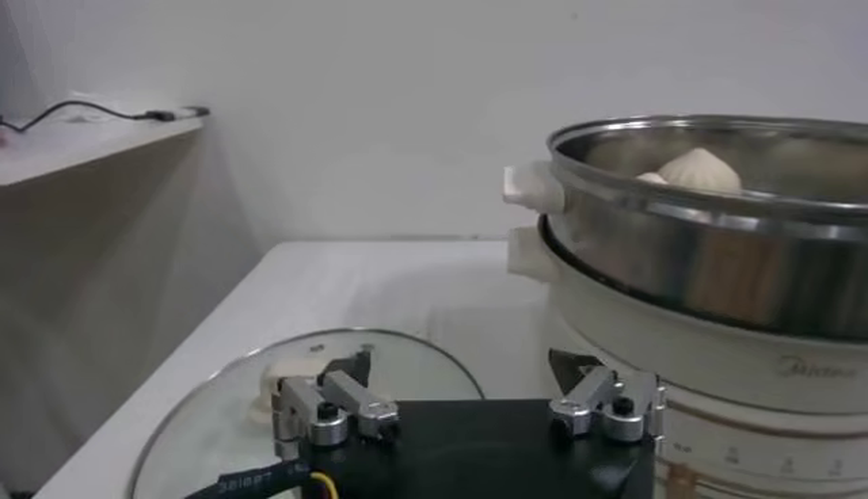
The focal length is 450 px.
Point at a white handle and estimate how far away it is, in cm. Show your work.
Location: (532, 186)
Opposite edges: (503, 187), (562, 187)
Apparent span = 562 - 503 = 59 px
Physical span: about 4.4 cm
Depth = focal length * physical span / apparent span = 450 * 4.4 / 59 = 33.6 cm
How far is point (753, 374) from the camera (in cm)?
25.4
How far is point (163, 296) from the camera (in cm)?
82.3
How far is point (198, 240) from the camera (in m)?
0.770
